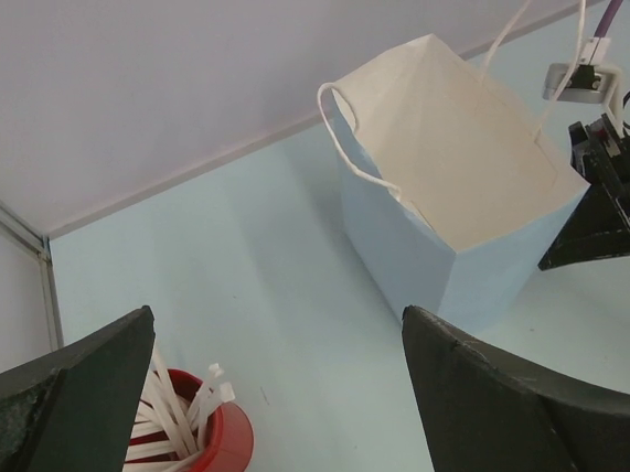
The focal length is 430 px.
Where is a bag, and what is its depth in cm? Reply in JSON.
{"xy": [473, 162], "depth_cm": 38.1}
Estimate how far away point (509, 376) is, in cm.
8.6
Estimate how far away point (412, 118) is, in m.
0.420
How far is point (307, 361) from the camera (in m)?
0.545
